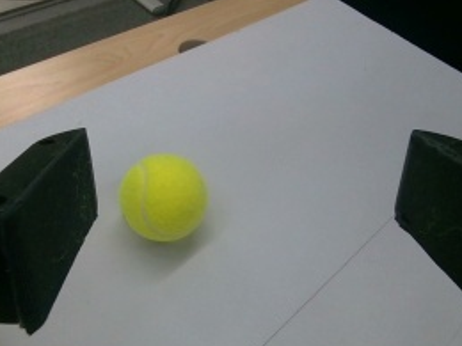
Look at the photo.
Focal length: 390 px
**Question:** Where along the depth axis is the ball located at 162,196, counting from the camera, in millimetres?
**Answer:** Close to 266 millimetres.

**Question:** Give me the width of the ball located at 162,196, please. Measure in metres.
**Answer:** About 0.063 metres.

